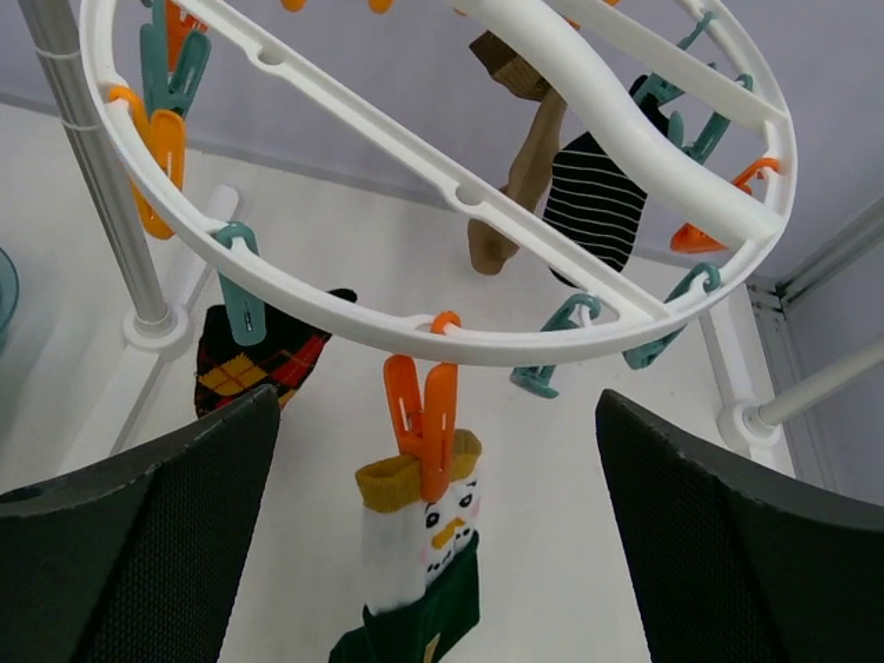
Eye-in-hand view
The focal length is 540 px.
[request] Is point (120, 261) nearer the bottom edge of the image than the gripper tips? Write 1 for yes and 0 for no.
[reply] 0.
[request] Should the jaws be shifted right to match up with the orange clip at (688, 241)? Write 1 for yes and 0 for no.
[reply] 1
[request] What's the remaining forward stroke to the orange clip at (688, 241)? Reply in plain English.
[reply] 0.115 m ahead.
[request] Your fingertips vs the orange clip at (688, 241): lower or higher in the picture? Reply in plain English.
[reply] The fingertips are lower in the picture.
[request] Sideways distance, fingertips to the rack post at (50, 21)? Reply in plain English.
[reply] Roughly 0.181 m left for the rack post at (50, 21).
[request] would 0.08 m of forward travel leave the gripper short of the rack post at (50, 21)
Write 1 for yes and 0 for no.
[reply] 1
